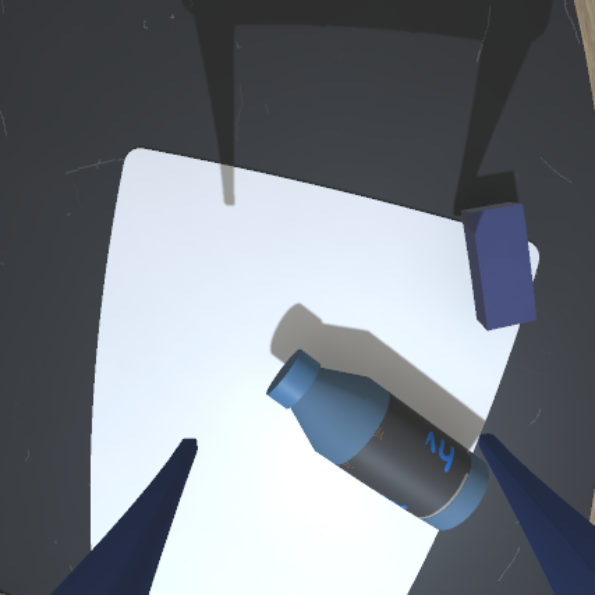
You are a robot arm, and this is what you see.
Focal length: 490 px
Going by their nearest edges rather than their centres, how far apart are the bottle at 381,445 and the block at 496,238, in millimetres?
58
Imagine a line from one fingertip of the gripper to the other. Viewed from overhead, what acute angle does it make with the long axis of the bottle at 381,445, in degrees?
38
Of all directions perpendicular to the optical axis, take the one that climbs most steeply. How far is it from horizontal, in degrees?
14
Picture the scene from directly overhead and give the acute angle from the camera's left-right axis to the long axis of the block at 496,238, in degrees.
78
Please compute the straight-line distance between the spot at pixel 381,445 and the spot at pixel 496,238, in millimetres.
118
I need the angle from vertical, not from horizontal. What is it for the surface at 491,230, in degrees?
90
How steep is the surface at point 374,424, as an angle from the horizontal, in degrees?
34
